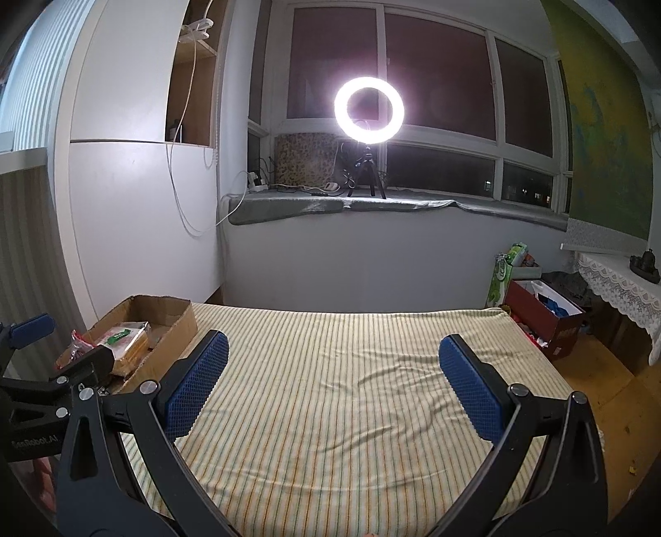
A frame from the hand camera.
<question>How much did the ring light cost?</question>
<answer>The photo can't tell us what the ring light cost.</answer>
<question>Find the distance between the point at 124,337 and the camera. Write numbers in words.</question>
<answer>Twenty-eight centimetres</answer>
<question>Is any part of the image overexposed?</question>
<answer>Yes, the glowing ring light</answer>
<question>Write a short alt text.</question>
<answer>Two black gripper fingers with blue pads reach over a striped cloth, with a lit ring light on the windowsill behind.</answer>
